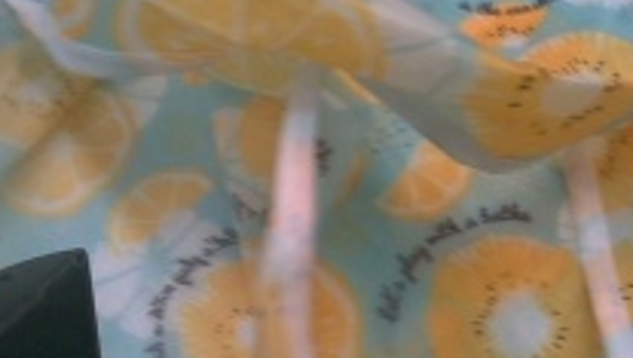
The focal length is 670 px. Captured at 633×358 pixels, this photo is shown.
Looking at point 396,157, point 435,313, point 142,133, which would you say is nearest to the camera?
point 435,313

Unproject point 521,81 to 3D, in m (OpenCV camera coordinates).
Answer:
(0.045, -0.021, 0.144)

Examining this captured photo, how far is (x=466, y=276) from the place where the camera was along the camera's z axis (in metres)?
0.168

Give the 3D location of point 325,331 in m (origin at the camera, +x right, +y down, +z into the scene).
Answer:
(0.003, 0.039, 0.168)

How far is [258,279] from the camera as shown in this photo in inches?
7.04

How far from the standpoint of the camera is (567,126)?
15.7 centimetres

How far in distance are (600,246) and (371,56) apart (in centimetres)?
7.7

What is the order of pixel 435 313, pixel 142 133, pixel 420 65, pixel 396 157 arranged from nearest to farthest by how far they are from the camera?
pixel 420 65
pixel 435 313
pixel 396 157
pixel 142 133

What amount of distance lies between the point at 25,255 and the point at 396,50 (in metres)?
0.131

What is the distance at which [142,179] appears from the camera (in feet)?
0.687

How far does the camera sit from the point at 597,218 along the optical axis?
0.168 metres

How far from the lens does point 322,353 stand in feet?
0.542

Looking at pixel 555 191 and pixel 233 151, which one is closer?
pixel 555 191

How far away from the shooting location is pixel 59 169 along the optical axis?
0.219 metres

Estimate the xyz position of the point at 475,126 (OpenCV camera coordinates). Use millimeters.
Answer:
(38, -12, 156)

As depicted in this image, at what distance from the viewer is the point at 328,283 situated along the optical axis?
0.174 metres

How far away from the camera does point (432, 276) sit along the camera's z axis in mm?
170

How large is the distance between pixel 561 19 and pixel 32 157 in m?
0.175

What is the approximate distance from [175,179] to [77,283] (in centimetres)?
12.1

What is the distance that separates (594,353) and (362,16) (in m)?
0.095

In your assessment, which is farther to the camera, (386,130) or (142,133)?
(142,133)

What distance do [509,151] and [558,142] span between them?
0.48 inches
